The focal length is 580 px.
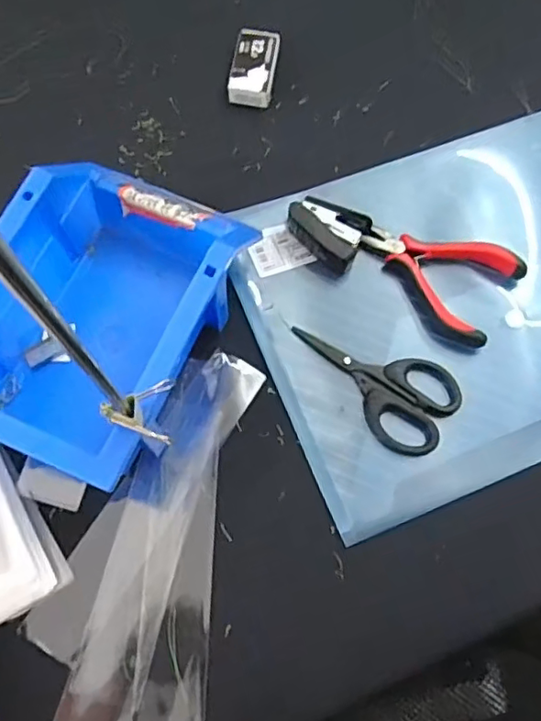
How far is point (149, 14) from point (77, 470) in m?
0.39

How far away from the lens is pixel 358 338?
39.0 cm

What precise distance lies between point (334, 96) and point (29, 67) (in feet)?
0.80

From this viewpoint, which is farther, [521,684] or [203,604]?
[521,684]

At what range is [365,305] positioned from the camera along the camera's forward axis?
1.321ft

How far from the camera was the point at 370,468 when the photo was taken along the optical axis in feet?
1.20

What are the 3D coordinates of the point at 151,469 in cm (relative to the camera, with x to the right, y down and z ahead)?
(-7.4, 6.8, 36.0)

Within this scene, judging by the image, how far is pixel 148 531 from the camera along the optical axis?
34.9 cm

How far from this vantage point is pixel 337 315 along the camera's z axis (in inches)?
15.67

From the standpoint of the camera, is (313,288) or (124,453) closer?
(124,453)

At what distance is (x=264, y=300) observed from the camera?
1.297 feet

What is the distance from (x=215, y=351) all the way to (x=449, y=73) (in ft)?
0.99

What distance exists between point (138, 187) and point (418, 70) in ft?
0.84

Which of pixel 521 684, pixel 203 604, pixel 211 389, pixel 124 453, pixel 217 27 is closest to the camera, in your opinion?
pixel 124 453

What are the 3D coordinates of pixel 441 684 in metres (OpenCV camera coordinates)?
(0.130, 0.247, 0.441)

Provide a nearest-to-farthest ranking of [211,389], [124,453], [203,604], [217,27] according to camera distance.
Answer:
[124,453], [203,604], [211,389], [217,27]

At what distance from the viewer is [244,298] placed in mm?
394

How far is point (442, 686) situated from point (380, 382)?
24.9cm

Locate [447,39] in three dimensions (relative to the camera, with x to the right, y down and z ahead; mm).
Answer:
(147, -266, 480)

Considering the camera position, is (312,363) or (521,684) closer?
(312,363)

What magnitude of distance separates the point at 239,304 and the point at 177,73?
0.21m

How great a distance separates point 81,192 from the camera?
0.37 meters

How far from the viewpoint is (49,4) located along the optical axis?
0.48 metres
